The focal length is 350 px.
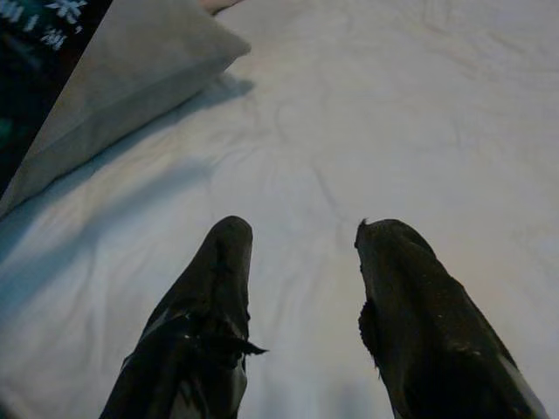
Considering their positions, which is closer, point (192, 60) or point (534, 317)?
point (534, 317)

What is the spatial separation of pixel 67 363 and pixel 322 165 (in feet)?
0.924

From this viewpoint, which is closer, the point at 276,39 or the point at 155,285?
the point at 155,285

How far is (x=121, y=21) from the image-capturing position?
0.358m

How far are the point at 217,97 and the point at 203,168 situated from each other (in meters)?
0.155

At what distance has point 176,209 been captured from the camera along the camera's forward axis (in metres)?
0.330

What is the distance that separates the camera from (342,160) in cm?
37.3

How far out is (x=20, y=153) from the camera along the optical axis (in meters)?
0.228

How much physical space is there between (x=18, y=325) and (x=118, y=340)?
9.8 cm

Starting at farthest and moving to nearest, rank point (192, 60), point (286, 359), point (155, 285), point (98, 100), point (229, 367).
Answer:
point (192, 60) → point (98, 100) → point (155, 285) → point (286, 359) → point (229, 367)

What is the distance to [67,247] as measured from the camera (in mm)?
315

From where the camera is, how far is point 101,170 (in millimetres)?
376

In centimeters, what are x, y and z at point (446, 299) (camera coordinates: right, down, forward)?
(3.1, 1.7, 6.4)

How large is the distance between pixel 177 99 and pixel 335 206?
235 mm

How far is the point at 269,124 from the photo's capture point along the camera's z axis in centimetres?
42.7

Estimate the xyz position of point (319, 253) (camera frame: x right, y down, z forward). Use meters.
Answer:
(0.034, 0.039, 0.293)

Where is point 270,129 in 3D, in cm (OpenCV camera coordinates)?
(-1.0, -9.1, 41.9)

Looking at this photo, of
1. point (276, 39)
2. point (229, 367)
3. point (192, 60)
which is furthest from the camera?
point (276, 39)

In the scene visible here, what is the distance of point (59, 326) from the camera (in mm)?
280

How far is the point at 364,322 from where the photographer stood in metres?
0.088

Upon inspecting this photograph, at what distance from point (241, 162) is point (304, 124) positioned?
102 millimetres

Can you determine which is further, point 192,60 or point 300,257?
point 192,60

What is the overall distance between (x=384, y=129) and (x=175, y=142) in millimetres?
241
